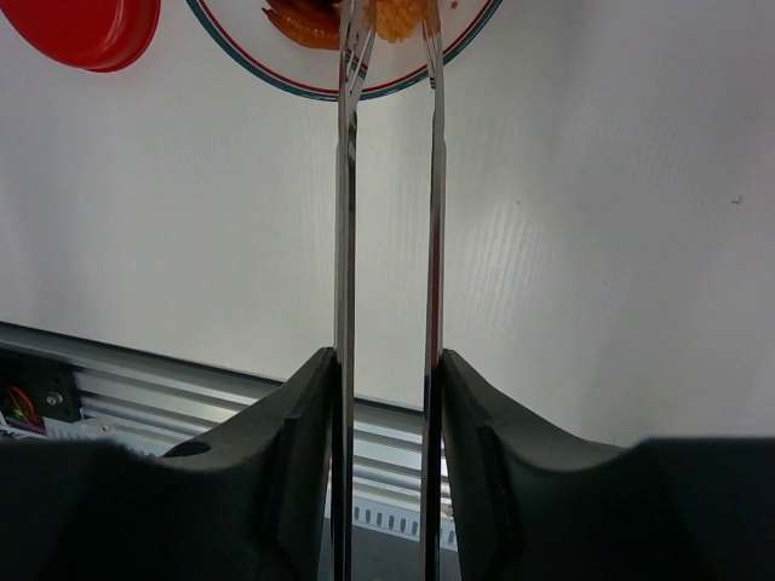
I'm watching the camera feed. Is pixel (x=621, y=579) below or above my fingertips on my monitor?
below
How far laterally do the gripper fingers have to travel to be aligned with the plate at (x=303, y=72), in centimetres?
left by 4.8
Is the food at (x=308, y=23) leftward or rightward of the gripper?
left
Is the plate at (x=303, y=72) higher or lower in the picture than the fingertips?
higher
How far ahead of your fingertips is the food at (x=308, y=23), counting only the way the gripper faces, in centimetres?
19.1
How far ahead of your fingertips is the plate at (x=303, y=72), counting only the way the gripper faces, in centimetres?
18.9
